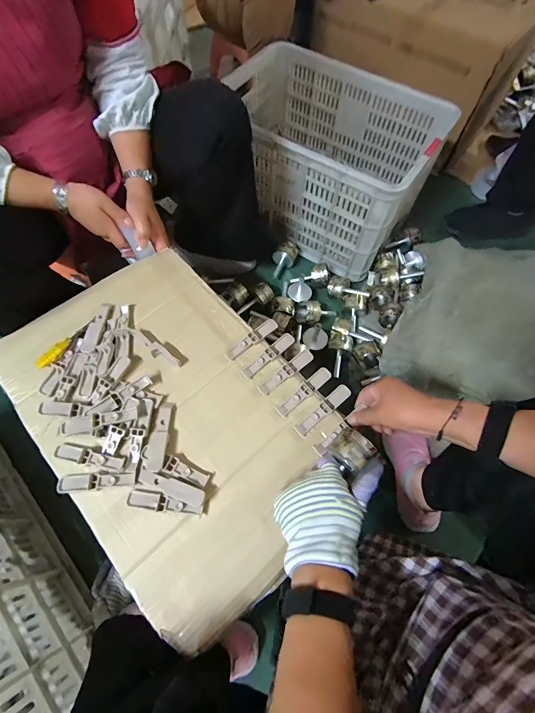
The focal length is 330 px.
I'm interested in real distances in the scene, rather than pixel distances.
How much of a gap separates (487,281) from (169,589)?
0.85 m

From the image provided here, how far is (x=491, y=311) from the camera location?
71.9 cm

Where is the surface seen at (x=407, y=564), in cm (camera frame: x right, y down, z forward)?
(18.3, 27.2, 43.7)

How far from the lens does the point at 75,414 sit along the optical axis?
1.519ft

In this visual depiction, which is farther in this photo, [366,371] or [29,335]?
[366,371]

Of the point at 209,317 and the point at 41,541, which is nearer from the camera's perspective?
the point at 209,317

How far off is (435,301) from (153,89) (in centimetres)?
67.7

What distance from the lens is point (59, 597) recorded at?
0.57 m

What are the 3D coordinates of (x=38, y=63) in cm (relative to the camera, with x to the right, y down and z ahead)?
(-32.3, -41.5, 47.2)

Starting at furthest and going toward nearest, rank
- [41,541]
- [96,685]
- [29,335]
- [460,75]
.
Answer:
[460,75] → [41,541] → [29,335] → [96,685]

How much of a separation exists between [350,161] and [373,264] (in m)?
0.36

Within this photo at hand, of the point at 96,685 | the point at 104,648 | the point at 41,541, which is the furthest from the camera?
the point at 41,541

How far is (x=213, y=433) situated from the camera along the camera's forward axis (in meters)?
0.48

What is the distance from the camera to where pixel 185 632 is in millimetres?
375

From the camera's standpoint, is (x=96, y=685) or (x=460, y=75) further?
(x=460, y=75)

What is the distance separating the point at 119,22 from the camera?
1.772 feet

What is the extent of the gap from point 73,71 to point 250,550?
2.463 feet

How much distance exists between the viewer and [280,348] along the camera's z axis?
0.52 meters

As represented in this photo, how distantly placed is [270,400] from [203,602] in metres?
0.26

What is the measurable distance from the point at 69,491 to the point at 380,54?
138.2 centimetres

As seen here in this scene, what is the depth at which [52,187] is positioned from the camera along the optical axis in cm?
54.0

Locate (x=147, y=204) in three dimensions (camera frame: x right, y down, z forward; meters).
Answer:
(-0.216, -0.274, 0.602)

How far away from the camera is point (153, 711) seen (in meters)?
0.34
